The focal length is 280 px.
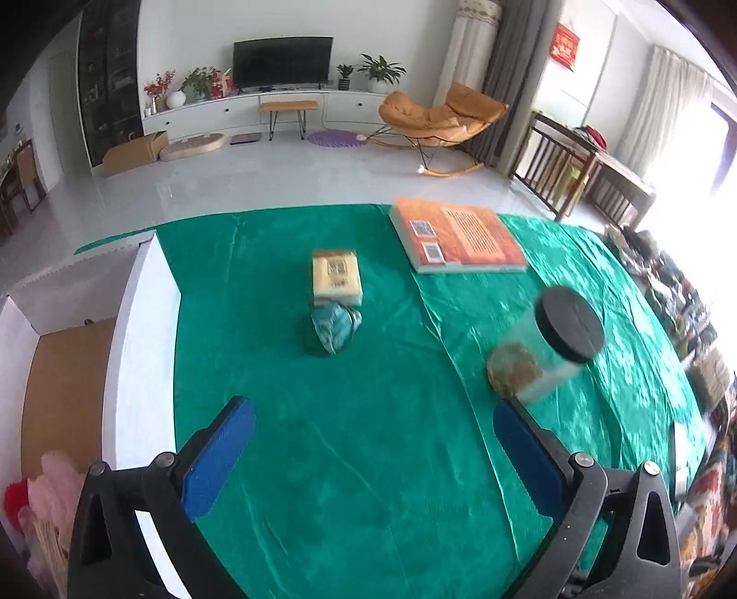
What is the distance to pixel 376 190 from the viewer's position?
1.604 m

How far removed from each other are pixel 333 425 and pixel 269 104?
255.4 cm

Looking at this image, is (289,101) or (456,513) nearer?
(456,513)

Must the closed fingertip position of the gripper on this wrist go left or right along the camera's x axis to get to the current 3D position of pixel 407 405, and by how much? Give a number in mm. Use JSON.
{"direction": "right", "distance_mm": 35}

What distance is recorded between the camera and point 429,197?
5.420 feet

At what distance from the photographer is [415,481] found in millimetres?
225

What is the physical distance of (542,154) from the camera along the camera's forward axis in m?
1.732

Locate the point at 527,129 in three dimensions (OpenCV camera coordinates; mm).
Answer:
(1307, -1580, 1746)

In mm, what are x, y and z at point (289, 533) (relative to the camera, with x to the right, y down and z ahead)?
(-69, 182, 179)

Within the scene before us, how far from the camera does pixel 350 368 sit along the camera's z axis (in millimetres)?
287

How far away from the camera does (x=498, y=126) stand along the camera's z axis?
1899mm

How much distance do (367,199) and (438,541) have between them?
1597 mm

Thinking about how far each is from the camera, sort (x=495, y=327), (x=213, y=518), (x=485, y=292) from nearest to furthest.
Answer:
(x=213, y=518), (x=495, y=327), (x=485, y=292)

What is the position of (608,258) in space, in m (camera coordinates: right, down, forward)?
(0.647, -0.158, 0.565)

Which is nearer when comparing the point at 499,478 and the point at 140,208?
the point at 499,478

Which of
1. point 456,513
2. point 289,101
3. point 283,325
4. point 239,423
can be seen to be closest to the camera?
point 239,423

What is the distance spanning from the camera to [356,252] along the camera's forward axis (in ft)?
1.291

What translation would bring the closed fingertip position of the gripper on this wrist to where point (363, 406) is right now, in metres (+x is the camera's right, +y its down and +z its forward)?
(-0.008, 0.052, 0.133)

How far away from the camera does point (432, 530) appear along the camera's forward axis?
0.196 metres

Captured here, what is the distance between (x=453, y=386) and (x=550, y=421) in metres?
0.136

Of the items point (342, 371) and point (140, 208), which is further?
point (140, 208)

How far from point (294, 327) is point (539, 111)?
2.600 meters

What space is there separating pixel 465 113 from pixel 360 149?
894mm

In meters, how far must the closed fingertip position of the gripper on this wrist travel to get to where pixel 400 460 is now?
0.146

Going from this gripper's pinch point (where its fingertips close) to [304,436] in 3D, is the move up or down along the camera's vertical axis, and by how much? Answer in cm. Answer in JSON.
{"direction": "down", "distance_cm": 7.4}

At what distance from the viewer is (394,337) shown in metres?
0.318

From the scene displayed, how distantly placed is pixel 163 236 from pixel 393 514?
1.638ft
